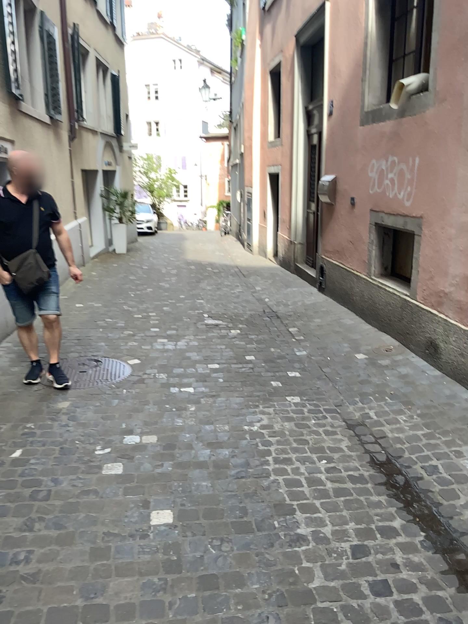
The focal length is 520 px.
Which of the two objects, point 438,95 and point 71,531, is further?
point 438,95

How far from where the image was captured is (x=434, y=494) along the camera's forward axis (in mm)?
2389

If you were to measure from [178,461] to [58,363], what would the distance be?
1710 mm

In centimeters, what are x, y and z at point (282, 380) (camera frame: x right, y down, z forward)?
(36, 55, 378)

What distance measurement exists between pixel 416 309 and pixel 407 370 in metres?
0.58

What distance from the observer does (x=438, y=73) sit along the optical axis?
11.9 feet

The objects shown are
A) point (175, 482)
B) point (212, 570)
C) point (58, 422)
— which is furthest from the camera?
point (58, 422)

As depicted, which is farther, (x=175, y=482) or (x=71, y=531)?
(x=175, y=482)

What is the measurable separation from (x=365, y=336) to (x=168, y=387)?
6.42 ft

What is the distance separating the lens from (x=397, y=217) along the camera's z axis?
443 cm

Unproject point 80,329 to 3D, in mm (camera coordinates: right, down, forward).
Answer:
(-1457, 229, 4949)

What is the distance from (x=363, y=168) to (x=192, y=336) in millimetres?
2299

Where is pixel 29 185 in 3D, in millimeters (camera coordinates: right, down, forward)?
(-1356, -798, 3449)

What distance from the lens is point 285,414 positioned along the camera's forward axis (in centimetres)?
323

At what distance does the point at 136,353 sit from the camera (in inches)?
168

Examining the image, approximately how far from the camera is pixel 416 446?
2801mm

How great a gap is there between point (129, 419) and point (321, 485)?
1231mm

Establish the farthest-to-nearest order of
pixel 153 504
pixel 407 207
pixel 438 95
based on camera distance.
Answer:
pixel 407 207
pixel 438 95
pixel 153 504

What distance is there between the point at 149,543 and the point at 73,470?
672 mm

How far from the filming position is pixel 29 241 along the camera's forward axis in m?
3.47

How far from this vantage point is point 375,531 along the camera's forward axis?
2.16 meters

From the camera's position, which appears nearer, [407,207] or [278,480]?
[278,480]

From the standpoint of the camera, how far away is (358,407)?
331 centimetres
